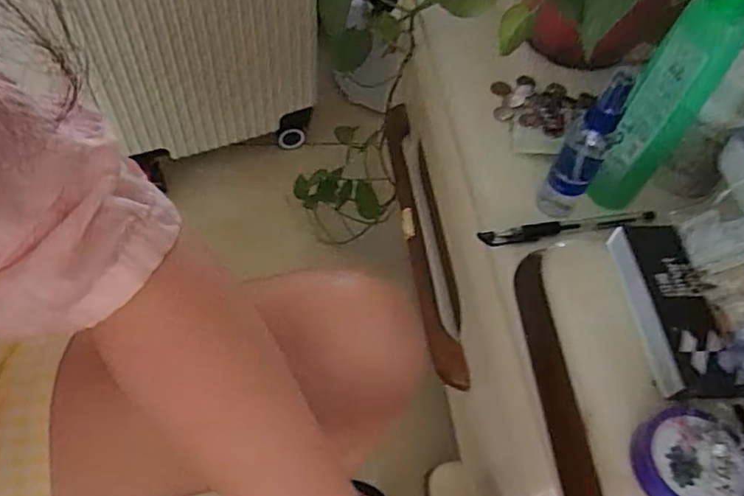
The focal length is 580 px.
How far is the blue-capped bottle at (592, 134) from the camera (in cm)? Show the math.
Opposite edges: (621, 69), (552, 216)
Physical size across the line of sight: about 12.0 cm
Apparent size = sqrt((621 - 552)^2 + (216 - 69)^2) = 162 px
Distance from the camera = focal length * physical size / apparent size = 580 * 12.0 / 162 = 43.0 cm
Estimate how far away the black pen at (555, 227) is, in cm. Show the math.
Opposite edges: (479, 241), (656, 214)
Physical size across the line of sight: about 14.1 cm
Apparent size = sqrt((656 - 479)^2 + (241 - 214)^2) = 179 px
Distance from the camera = focal length * physical size / apparent size = 580 * 14.1 / 179 = 45.7 cm
